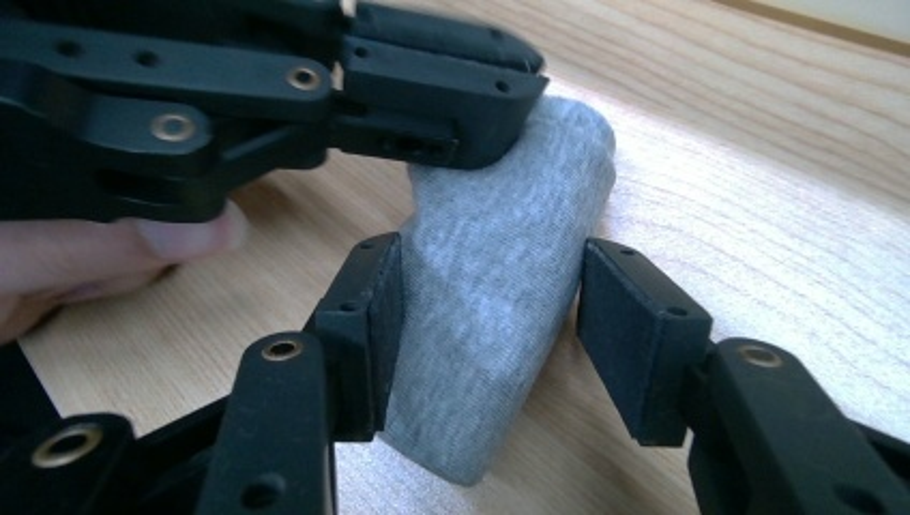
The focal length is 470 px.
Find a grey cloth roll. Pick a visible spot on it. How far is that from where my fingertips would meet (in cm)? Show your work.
Where the fingertips would meet: at (490, 293), depth ≈ 11.2 cm
Grey cloth roll: at (498, 312), depth ≈ 8.5 cm
Ahead = object depth − fingertip depth = 8.5 − 11.2 = -2.7 cm
Right of the fingertips ≈ -0.1 cm
Down from the fingertips ≈ 0.2 cm
Total distance = √(ahead² + right² + down²) = √((-2.7)² + (-0.1)² + 0.2²) = 2.7 cm
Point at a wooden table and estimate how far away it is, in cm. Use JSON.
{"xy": [773, 162], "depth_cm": 11.7}
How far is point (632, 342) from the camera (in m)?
0.07
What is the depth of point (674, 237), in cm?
11.7
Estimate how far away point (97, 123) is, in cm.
6.6
